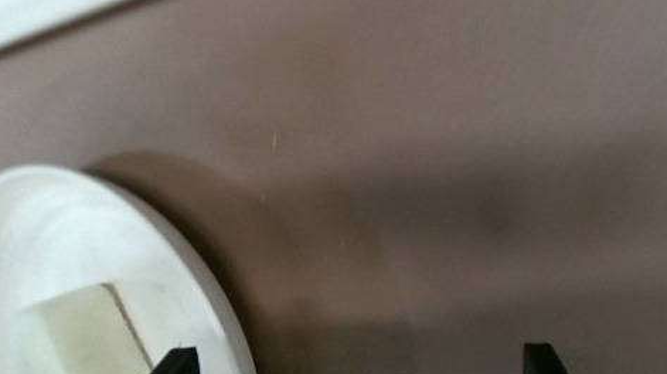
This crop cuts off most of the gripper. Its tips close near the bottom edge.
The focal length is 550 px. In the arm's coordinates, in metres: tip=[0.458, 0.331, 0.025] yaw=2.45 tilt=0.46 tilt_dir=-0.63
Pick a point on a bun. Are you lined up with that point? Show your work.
Bun: at (77, 346)
Spot straight below the gripper: (405, 315)
Error right in the picture ≈ -0.134 m
Error up in the picture ≈ -0.025 m
Picture right, in the arm's axes = (cos(yaw), sin(yaw)) = (cos(2.45), sin(2.45)) = (-0.770, 0.638)
Picture up, in the arm's axes = (-sin(yaw), cos(yaw)) = (-0.638, -0.770)
Move = error right × picture right + error up × picture up = -0.134 × (-0.770, 0.638) + (-0.025) × (-0.638, -0.770) = (0.119, -0.066) m
Goal = tip + move = (0.458, 0.331) + (0.119, -0.066) = (0.577, 0.265) m
Distance to move = √(0.119² + (-0.066)²) = 0.136 m
Lined up (within 0.02 m)? 0.136 ≥ 0.02, so no
